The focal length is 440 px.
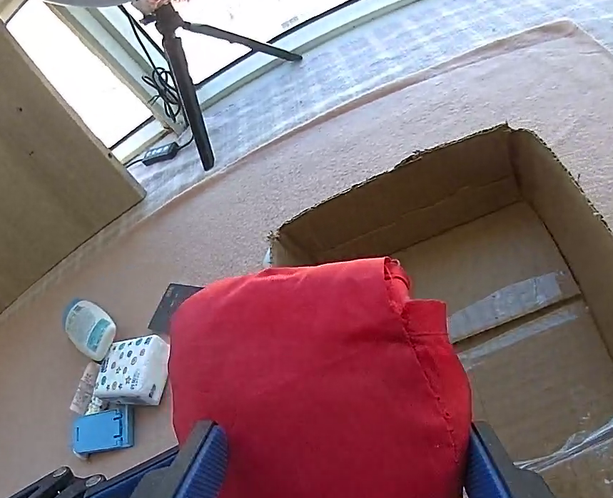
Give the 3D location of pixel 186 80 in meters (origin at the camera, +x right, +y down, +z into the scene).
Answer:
(-0.135, -0.192, 0.460)

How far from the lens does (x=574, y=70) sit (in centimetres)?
31.4

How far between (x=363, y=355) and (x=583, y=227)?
0.155m

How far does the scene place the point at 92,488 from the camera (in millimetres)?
124

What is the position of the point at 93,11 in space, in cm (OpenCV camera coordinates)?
(-27.0, -30.9, 45.2)

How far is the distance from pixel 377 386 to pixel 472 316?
0.521ft

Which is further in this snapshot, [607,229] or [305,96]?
[305,96]

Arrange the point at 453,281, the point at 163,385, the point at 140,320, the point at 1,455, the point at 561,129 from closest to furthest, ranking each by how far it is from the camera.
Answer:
1. the point at 453,281
2. the point at 561,129
3. the point at 163,385
4. the point at 140,320
5. the point at 1,455

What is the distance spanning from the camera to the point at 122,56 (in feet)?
1.650

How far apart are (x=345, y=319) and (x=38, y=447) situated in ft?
1.567

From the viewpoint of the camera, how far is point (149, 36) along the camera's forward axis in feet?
1.711

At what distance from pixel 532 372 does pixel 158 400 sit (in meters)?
0.276

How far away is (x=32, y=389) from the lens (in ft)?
1.531

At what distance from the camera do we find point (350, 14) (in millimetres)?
534

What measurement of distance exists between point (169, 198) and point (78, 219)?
16.4 cm

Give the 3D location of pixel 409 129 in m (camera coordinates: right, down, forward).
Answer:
(0.087, -0.105, 0.364)

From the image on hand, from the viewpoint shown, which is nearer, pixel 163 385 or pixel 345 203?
pixel 345 203

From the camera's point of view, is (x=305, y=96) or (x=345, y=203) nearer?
(x=345, y=203)

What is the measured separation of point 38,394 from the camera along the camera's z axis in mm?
451

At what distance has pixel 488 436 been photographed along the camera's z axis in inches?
3.78

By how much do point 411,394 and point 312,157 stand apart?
1.079ft

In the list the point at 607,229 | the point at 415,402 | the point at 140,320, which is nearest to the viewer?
the point at 415,402

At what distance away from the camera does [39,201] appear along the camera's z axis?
53.4cm
